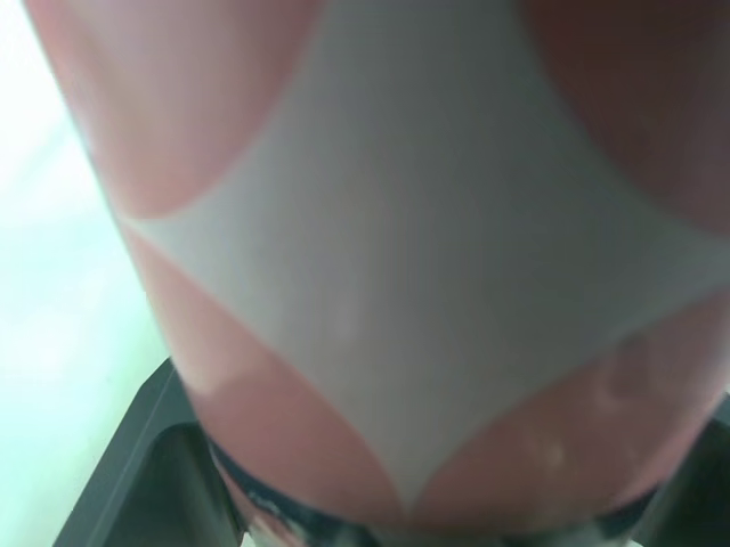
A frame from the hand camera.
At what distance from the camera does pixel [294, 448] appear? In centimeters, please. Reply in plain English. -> From the viewpoint of this photo, pixel [294, 448] is 5.9 cm away.
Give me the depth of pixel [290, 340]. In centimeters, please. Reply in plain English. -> From the lens, pixel [290, 340] is about 5.1 cm away.
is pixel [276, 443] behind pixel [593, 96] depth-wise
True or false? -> true
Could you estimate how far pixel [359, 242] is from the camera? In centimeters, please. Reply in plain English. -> The depth of pixel [359, 242] is 4.3 cm.
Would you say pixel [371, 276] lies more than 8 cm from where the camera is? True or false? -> false
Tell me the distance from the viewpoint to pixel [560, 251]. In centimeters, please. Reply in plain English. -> From where the picture was taken, pixel [560, 251] is about 4.3 cm away.
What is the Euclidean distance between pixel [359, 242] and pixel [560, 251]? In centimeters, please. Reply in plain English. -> From pixel [359, 242] to pixel [560, 251] it is 1.9 cm.
